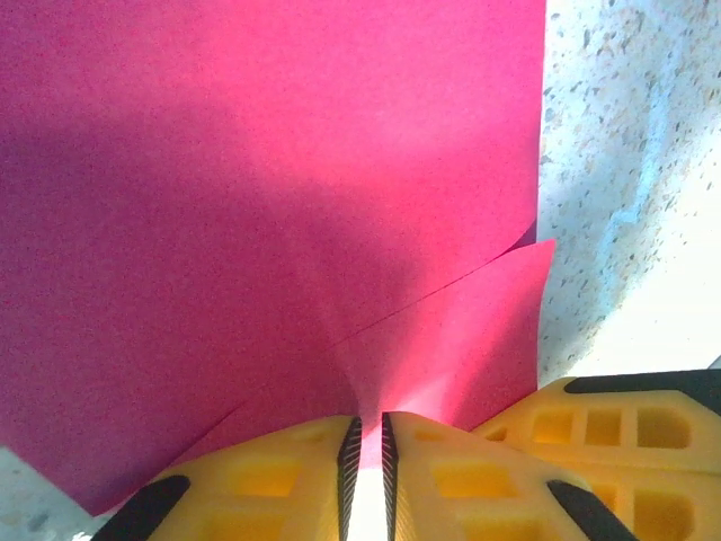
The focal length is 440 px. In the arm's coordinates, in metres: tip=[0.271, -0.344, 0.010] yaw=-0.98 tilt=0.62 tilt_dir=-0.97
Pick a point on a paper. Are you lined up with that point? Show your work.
Paper: at (241, 180)
Going straight down, the gripper lands at: (365, 430)
Error right in the picture ≈ -0.020 m
Error up in the picture ≈ 0.058 m
Picture right, in the arm's axes = (cos(yaw), sin(yaw)) = (cos(-0.98), sin(-0.98)) = (0.557, -0.830)
Picture up, in the arm's axes = (-sin(yaw), cos(yaw)) = (0.830, 0.557)
Move = error right × picture right + error up × picture up = -0.020 × (0.557, -0.830) + 0.058 × (0.830, 0.557) = (0.037, 0.049) m
Target = tip + move = (0.271, -0.344) + (0.037, 0.049) = (0.308, -0.295) m
Distance to move = √(0.037² + 0.049²) = 0.061 m
Lined up (within 0.02 m)? 0.061 ≥ 0.02, so no
